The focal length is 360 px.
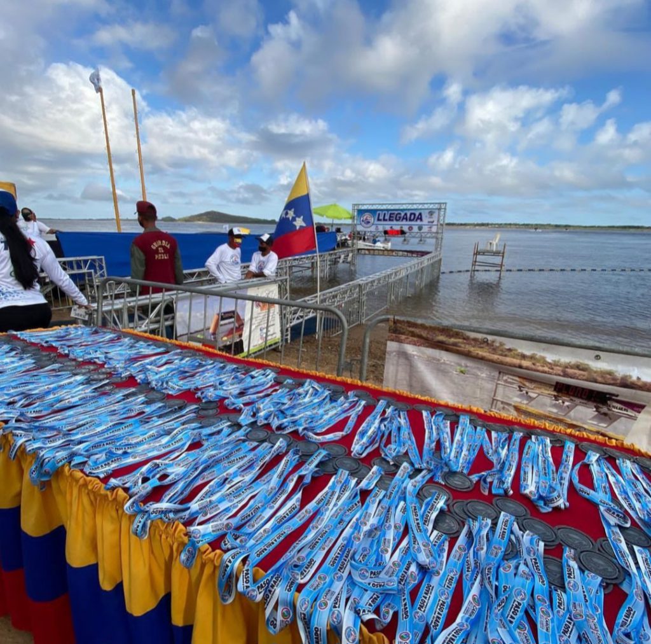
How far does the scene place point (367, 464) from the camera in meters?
1.34

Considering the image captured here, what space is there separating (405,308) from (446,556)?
12.5 metres

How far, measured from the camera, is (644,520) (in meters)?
1.13

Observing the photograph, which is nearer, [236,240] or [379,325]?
[236,240]

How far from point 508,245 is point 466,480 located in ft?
238

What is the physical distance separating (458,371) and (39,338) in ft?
10.7

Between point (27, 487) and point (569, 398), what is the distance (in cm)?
328

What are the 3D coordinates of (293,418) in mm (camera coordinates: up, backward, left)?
(-435, -1615, 145)

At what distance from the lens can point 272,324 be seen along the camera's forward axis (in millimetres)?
6012

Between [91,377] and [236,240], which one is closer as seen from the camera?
[91,377]

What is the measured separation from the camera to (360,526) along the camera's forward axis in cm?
103

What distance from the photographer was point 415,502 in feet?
3.72

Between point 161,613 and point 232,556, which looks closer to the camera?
point 232,556

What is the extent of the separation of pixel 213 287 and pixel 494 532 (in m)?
4.40

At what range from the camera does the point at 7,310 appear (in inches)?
118

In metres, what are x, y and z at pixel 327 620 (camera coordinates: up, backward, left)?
(-0.66, -0.79, 0.00)

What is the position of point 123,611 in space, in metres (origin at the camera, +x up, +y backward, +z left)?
(-1.00, -1.24, 0.70)

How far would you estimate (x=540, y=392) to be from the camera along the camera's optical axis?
110 inches

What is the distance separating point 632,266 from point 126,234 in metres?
40.3

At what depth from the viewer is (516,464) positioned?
138 cm

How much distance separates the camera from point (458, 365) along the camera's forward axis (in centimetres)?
306

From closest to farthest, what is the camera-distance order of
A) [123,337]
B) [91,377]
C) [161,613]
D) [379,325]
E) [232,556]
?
[232,556]
[161,613]
[91,377]
[123,337]
[379,325]

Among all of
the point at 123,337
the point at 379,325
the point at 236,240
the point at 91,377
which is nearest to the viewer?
the point at 91,377
